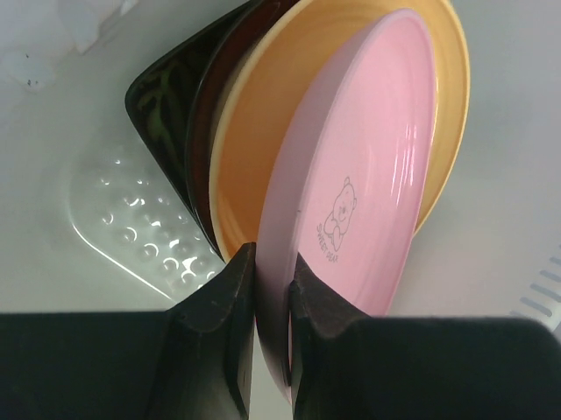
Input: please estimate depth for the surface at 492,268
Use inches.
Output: Around 9.5in
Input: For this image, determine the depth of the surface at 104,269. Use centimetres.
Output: Around 21.6cm
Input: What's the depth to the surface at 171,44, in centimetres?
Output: Around 19.4cm
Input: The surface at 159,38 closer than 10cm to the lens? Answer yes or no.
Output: No
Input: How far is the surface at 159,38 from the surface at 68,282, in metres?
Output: Around 0.154m
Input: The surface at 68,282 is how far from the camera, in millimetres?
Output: Around 208mm
